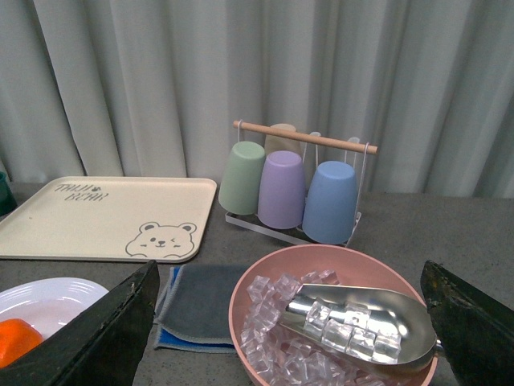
A crop window is centered on the green cup at (238, 197). To re-center it on the metal scoop at (395, 311), which way should it slide, left or right?
right
If I poke the metal scoop at (395, 311) on its left side, will it slide toward the centre of the photo?
no
A horizontal line sweeps down the photo from the top edge. Which of the metal scoop at (395, 311) or the green cup at (238, 197) does it touch first?
the green cup
